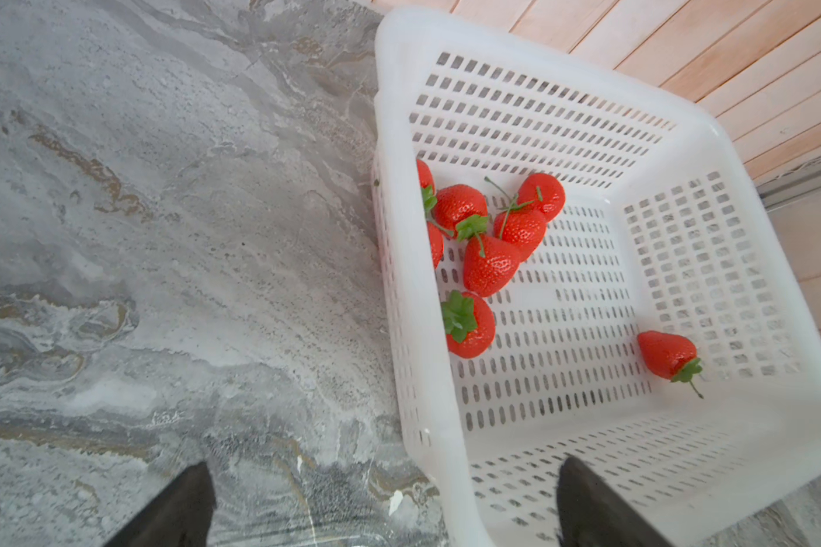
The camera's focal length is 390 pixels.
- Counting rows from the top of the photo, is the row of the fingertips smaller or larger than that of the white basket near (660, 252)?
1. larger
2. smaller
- 1.
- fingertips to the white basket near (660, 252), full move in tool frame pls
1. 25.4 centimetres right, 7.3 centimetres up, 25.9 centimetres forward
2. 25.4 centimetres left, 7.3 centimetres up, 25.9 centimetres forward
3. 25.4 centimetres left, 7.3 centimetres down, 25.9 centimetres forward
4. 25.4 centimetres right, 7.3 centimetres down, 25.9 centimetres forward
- 4.
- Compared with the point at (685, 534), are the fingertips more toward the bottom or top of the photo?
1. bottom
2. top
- 2.
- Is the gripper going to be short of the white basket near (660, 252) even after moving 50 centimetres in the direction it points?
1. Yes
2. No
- 2.
